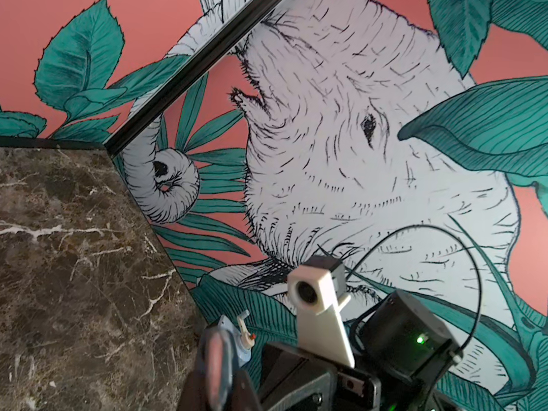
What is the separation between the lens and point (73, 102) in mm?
569

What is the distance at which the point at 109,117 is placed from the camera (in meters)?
0.686

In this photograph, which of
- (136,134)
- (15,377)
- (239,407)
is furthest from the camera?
(136,134)

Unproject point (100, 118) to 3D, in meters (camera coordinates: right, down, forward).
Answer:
(-0.368, -0.173, 0.668)

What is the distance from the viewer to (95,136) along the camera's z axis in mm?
714

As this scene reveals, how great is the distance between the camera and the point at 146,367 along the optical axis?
507mm

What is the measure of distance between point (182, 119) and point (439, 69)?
0.515m

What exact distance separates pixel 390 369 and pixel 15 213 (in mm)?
493

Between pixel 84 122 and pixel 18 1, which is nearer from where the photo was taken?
pixel 18 1

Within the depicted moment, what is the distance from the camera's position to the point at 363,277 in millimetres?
734

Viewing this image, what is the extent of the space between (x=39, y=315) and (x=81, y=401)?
111 mm

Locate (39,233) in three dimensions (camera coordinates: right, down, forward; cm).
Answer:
(-34.2, 3.8, 45.0)

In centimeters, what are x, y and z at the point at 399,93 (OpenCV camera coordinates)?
(22.8, -19.7, 68.3)

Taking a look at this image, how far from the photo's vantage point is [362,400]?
29.2cm

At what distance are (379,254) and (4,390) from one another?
633mm

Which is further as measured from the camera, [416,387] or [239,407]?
[416,387]

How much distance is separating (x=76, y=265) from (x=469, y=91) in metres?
0.717

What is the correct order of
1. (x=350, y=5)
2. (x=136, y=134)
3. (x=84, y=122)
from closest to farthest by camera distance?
(x=84, y=122) < (x=350, y=5) < (x=136, y=134)

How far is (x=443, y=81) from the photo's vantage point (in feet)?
2.192

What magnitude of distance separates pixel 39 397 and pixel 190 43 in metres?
0.607

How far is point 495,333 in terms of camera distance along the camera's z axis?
707mm

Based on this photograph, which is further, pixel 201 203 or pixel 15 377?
pixel 201 203

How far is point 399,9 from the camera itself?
0.667m
